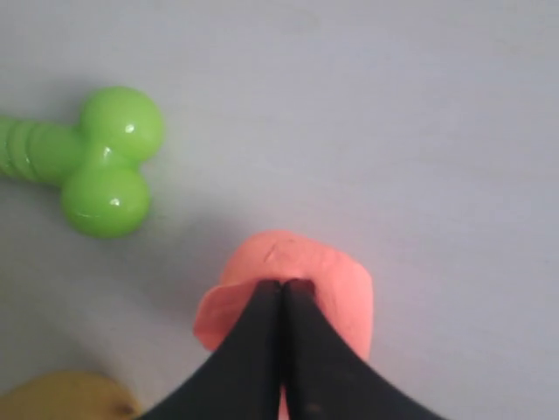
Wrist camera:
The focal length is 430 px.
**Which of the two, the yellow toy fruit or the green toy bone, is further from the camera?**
the green toy bone

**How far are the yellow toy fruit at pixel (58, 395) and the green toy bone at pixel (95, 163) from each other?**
About 7.7 centimeters, straight-line.

